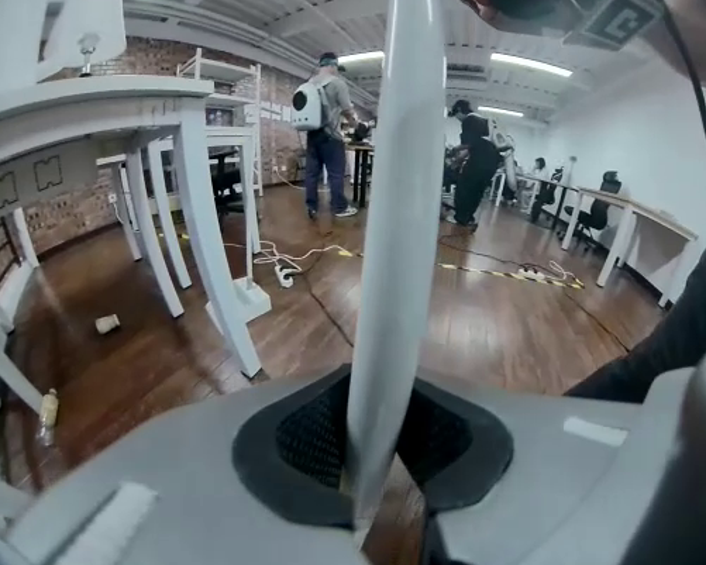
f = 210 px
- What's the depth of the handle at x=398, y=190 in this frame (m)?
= 0.05
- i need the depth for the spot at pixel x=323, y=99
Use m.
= 1.48
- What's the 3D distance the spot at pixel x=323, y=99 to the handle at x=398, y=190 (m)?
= 2.16
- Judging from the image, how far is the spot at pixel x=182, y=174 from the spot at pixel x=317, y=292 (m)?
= 0.78
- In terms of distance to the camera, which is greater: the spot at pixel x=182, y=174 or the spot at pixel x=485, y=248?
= spot at pixel x=485, y=248
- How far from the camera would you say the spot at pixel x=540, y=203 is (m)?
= 2.90
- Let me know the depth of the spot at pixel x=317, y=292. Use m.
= 1.03
